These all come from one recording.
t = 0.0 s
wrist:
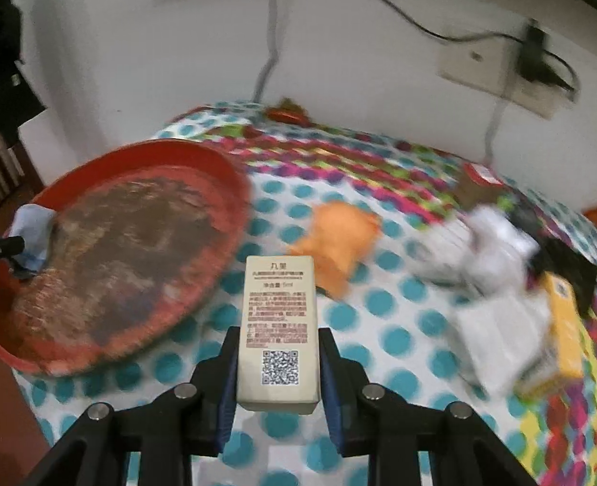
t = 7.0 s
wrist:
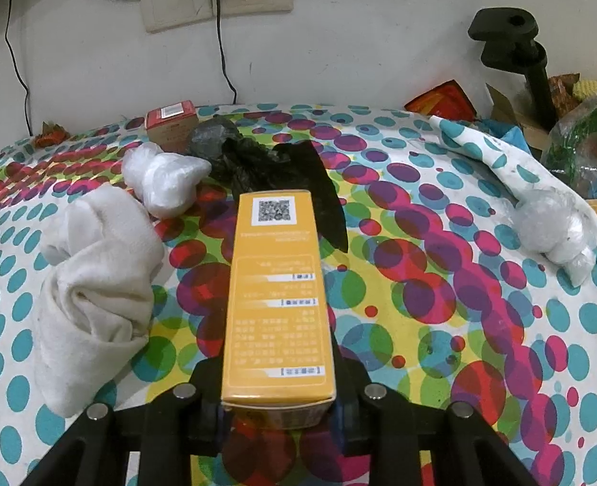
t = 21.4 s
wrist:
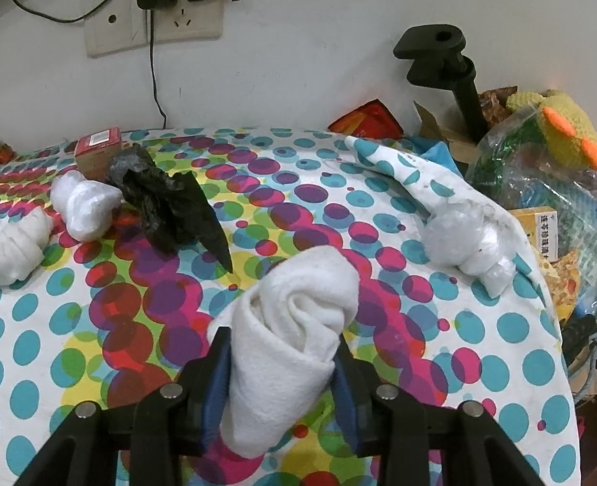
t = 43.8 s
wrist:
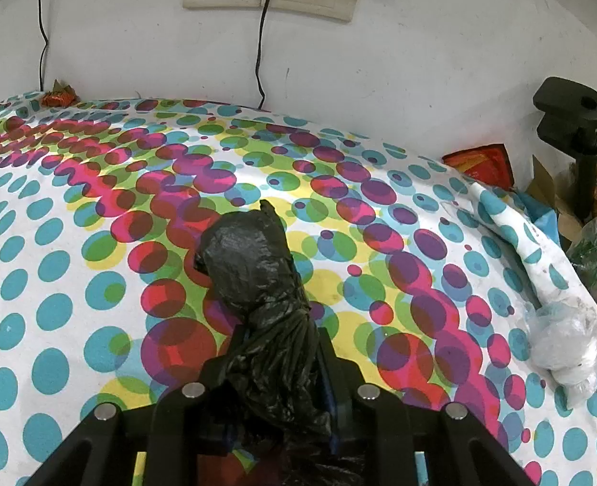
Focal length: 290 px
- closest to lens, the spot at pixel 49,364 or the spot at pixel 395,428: The spot at pixel 395,428
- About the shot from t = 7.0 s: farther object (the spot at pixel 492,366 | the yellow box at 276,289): The spot at pixel 492,366
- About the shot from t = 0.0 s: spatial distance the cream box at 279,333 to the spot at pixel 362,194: 241 mm
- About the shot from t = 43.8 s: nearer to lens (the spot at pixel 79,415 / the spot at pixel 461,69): The spot at pixel 79,415
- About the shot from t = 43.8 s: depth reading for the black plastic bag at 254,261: 110 mm
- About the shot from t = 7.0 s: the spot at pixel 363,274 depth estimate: 156 mm
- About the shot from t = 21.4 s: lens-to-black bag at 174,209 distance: 168 mm
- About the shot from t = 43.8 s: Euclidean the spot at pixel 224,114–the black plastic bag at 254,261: 226 mm
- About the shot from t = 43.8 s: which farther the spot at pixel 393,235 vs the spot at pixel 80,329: The spot at pixel 393,235
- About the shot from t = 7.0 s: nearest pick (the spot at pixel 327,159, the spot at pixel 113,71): The spot at pixel 327,159
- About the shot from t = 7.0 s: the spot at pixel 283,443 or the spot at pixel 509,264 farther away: The spot at pixel 509,264
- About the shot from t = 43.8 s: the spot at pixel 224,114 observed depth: 277 mm
